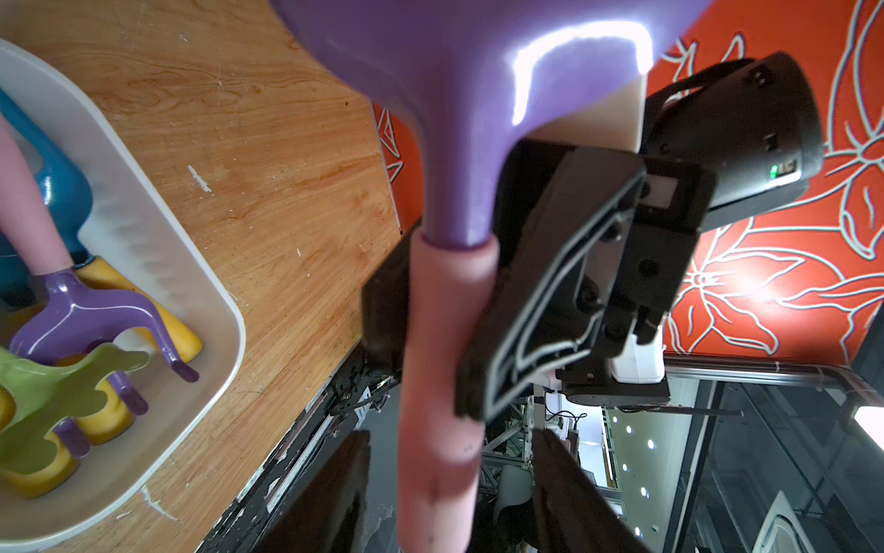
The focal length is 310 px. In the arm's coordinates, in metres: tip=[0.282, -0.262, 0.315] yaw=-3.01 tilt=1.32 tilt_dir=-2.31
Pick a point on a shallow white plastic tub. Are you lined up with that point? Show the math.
Shallow white plastic tub: pixel (133, 233)
Where the gripper would land if lowered straight down: left of the image
Gap right in the image ≈ 0.041 m
Gap up in the image ≈ 0.105 m
Image right, in the arm's axes = (cos(yaw), sin(yaw)) = (cos(-3.01), sin(-3.01)) = (-0.991, -0.131)
Image up, in the arm's axes = (-sin(yaw), cos(yaw)) = (0.131, -0.991)
Move = gap right × image right + gap up × image up = 0.041 × (-0.991, -0.131) + 0.105 × (0.131, -0.991) = (-0.027, -0.109) m
Goal = tip + move = (0.282, -0.262) + (-0.027, -0.109) = (0.255, -0.371) m
Distance to move = √((-0.027)² + (-0.109)²) = 0.112 m
Lined up (within 0.02 m)? 0.112 ≥ 0.02, so no
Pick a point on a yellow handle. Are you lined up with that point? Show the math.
Yellow handle: pixel (99, 275)
Where the gripper would land if lowered straight down: left of the image
Gap right in the image ≈ 0.024 m
Gap up in the image ≈ 0.070 m
Image right, in the arm's axes = (cos(yaw), sin(yaw)) = (cos(-3.01), sin(-3.01)) = (-0.991, -0.131)
Image up, in the arm's axes = (-sin(yaw), cos(yaw)) = (0.131, -0.991)
Move = gap right × image right + gap up × image up = 0.024 × (-0.991, -0.131) + 0.070 × (0.131, -0.991) = (-0.015, -0.073) m
Goal = tip + move = (0.282, -0.262) + (-0.015, -0.073) = (0.267, -0.335) m
Distance to move = √((-0.015)² + (-0.073)²) = 0.075 m
Lined up (within 0.02 m)? 0.075 ≥ 0.02, so no
